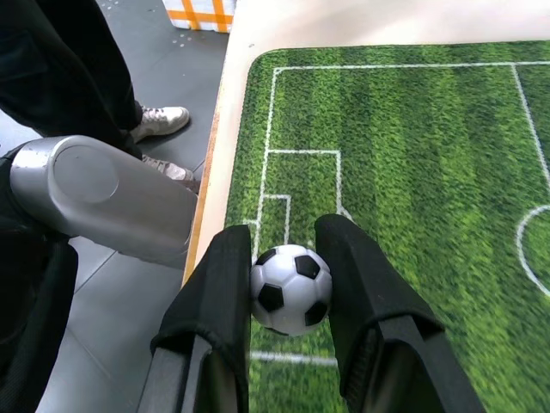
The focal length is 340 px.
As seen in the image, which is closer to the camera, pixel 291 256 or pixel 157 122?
pixel 291 256

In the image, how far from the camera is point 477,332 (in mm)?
127

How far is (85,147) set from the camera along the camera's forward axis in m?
0.283

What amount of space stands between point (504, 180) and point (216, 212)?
0.438 feet

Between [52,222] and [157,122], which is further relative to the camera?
[157,122]

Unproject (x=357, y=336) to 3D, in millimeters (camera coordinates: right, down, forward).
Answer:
(16, 24, 63)

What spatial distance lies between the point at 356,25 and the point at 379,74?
0.049 meters

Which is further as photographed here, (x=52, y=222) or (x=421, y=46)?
(x=52, y=222)

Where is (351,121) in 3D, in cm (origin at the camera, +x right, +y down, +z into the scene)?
(4.2, -4.4, 17.7)

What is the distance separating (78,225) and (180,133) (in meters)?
0.681

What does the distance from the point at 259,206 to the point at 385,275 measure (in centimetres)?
10.2

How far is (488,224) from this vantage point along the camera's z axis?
143 millimetres

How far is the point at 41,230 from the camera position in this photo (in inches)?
10.78

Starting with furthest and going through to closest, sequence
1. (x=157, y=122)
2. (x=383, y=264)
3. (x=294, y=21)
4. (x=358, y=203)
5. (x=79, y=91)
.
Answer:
(x=157, y=122) > (x=79, y=91) > (x=294, y=21) > (x=358, y=203) > (x=383, y=264)

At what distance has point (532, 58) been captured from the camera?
179 millimetres

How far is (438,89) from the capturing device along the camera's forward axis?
0.586ft

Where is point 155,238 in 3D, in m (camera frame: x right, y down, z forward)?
(-0.126, 0.035, 0.371)

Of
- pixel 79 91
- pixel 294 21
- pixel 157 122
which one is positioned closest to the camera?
pixel 294 21

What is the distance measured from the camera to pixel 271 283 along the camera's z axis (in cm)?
7.7

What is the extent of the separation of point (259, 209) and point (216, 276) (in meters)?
0.095

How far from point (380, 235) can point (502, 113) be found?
9.1cm

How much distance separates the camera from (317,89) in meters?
0.191

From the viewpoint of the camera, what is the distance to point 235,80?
8.12 inches
